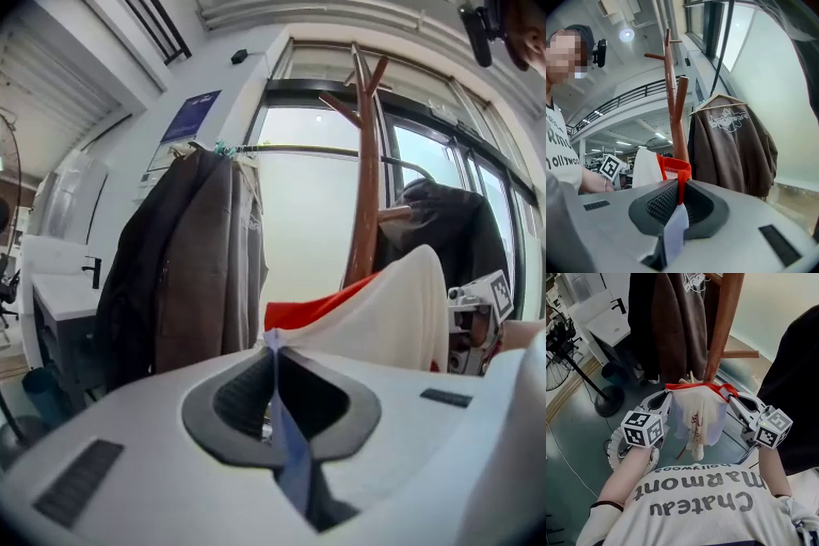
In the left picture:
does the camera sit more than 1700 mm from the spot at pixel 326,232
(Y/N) N
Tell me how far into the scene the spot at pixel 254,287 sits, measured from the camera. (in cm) around 66.1 cm
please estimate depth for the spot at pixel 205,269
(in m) around 0.323 m
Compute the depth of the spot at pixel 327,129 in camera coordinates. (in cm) around 96.0 cm
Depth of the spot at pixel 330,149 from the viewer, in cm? around 50.2 cm
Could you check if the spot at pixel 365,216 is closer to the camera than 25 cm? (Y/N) Y
